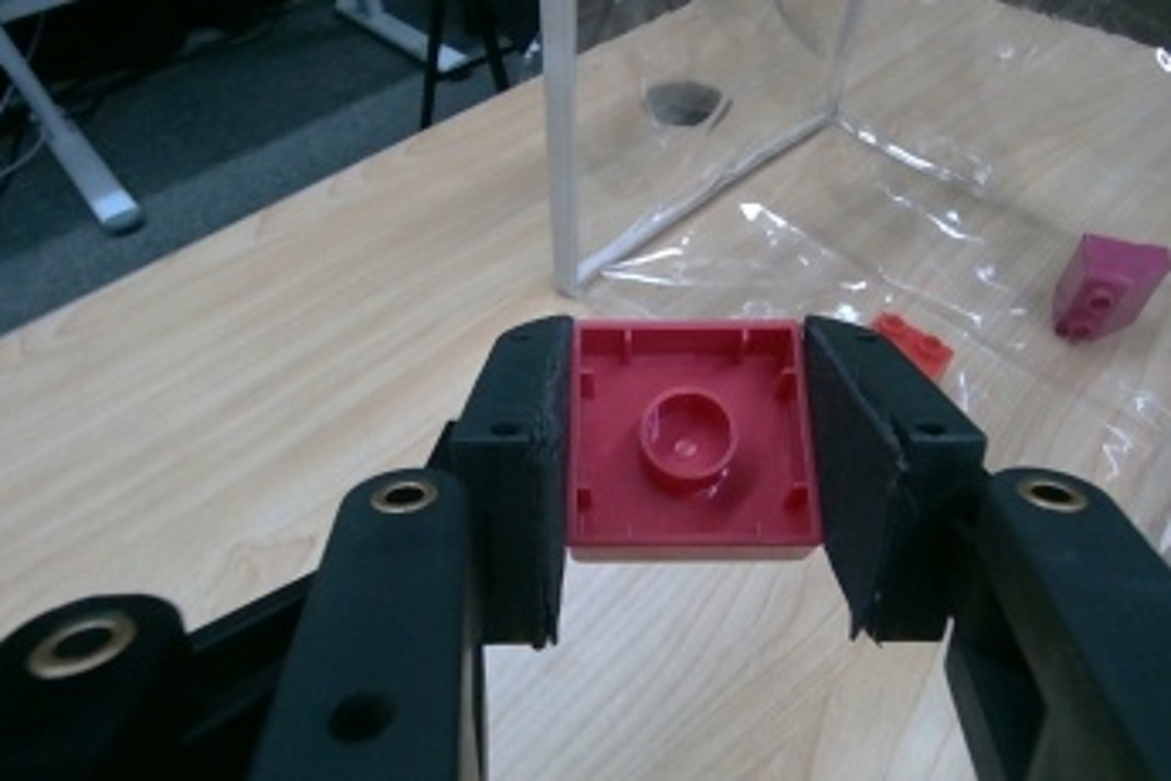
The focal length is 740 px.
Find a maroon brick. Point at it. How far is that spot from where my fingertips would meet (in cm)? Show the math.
Where the fingertips would meet: pixel (677, 376), depth ≈ 10.8 cm
Maroon brick: pixel (1108, 280), depth ≈ 28.5 cm
Forward = object depth - fingertip depth = 28.5 - 10.8 = 17.7 cm
Right of the fingertips ≈ 17.5 cm
Down from the fingertips ≈ -4.5 cm
Total distance = sqrt(forward^2 + right^2 + down^2) = sqrt(17.7^2 + 17.5^2 + (-4.5)^2) = 25.3 cm
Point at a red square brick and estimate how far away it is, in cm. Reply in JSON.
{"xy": [690, 446], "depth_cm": 10.7}
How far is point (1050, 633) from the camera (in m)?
0.060
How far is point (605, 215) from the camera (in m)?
0.320
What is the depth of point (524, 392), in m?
0.089
